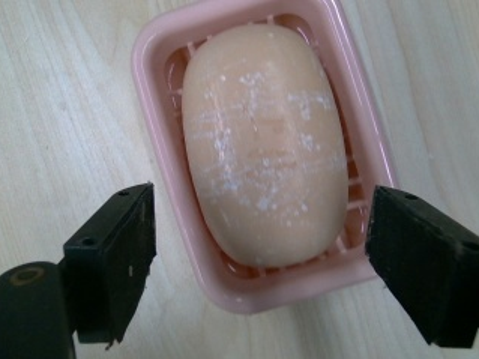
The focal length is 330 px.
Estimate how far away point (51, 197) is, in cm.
16.3
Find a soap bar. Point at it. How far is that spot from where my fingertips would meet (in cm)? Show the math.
Where the fingertips would meet: pixel (255, 199), depth ≈ 11.2 cm
Soap bar: pixel (263, 134), depth ≈ 11.3 cm
Ahead = object depth - fingertip depth = 11.3 - 11.2 = 0.1 cm
Right of the fingertips ≈ 0.3 cm
Down from the fingertips ≈ -2.2 cm
Straight-line distance = sqrt(ahead^2 + right^2 + down^2) = sqrt(0.1^2 + 0.3^2 + (-2.2)^2) = 2.2 cm
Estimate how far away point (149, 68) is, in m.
0.125
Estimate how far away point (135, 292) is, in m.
0.084
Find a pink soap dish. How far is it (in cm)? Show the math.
Pixel: (247, 289)
Opposite edges: (164, 177), (376, 112)
Apparent size = sqrt((376 - 164)^2 + (177 - 112)^2) = 222 px
Physical size ≈ 8.4 cm
Distance = focal length * physical size / apparent size = 330 * 8.4 / 222 = 12.5 cm
